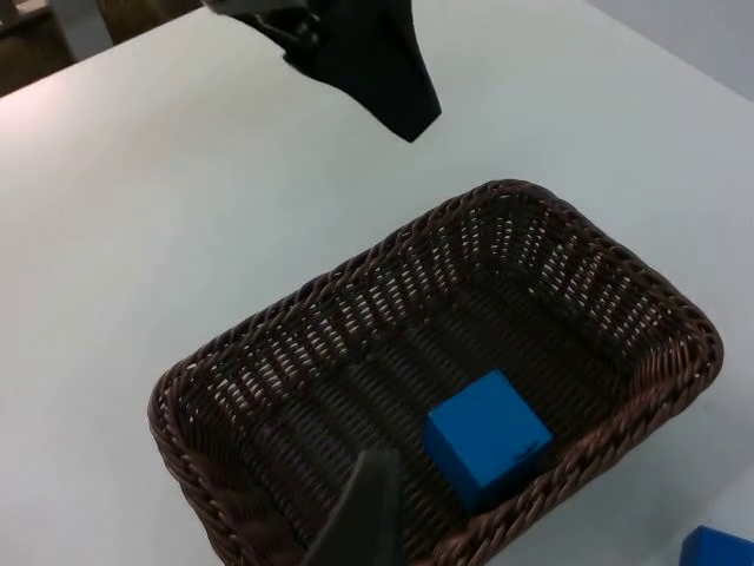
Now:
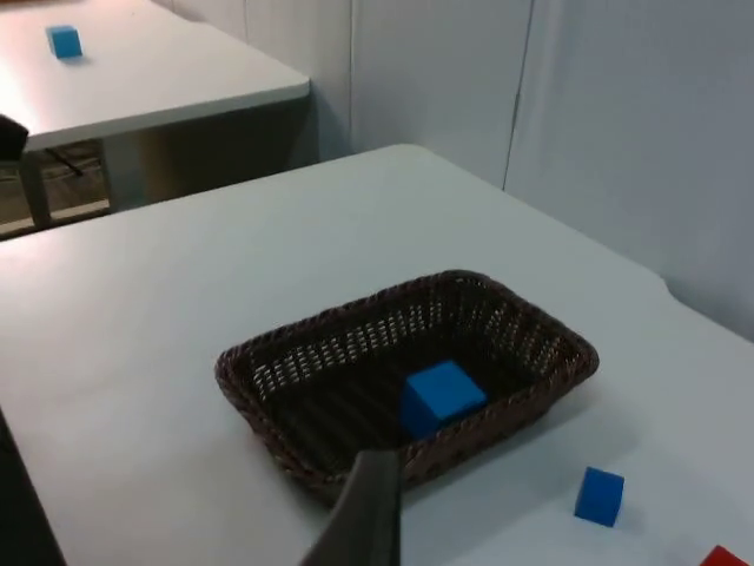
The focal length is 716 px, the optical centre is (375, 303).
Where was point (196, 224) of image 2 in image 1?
[132, 94]
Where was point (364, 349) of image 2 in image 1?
[370, 323]
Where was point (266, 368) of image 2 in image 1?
[230, 382]
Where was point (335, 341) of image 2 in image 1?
[326, 323]
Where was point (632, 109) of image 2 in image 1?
out of view
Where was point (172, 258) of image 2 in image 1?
[103, 160]
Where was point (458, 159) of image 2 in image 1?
out of view
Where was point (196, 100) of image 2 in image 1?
out of view
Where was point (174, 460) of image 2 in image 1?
[119, 523]
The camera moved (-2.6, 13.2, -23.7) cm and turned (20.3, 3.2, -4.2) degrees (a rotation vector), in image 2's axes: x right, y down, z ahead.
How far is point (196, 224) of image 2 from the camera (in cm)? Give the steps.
In image 1: (132, 94)
Lens distortion: small
Without the rotation = (132, 94) rotated by (-20.3, -3.2, 4.2) degrees = (104, 334)
Parallax in y = 334 - 224 = 110 px
Pixels from centre = 334 - 303 = 31 px
Depth = (focal length * move down - pixels from centre * move ahead) / parallax = (716 * 13.2 - 31 * (-23.7)) / 110 = (9451.2 - (-734.7)) / 110 = 10185.9 / 110 = 92.6 cm
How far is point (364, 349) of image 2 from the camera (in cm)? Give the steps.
In image 1: (370, 323)
Lens distortion: small
Without the rotation = (370, 323) rotated by (-20.3, -3.2, 4.2) degrees = (316, 589)
Parallax in y = 589 - 349 = 240 px
Pixels from centre = 589 - 303 = 286 px
Depth = (focal length * move down - pixels from centre * move ahead) / parallax = (716 * 13.2 - 286 * (-23.7)) / 240 = (9451.2 - (-6778.2)) / 240 = 16229.4 / 240 = 67.6 cm
